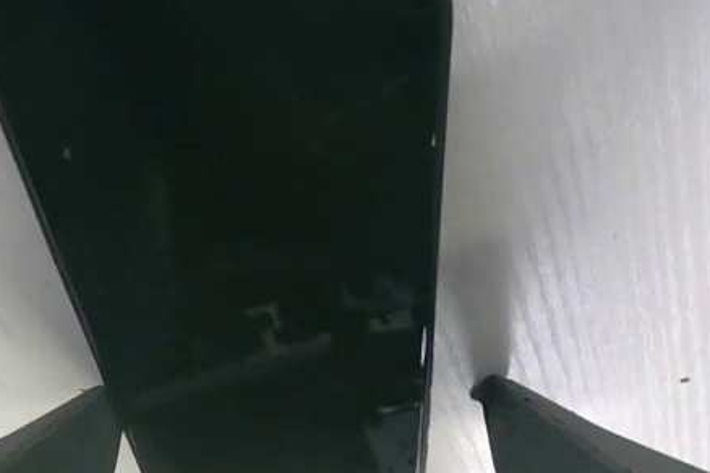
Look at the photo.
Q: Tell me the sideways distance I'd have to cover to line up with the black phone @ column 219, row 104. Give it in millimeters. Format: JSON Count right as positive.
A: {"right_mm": -12}
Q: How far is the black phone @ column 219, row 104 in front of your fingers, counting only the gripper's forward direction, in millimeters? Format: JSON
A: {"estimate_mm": 8}
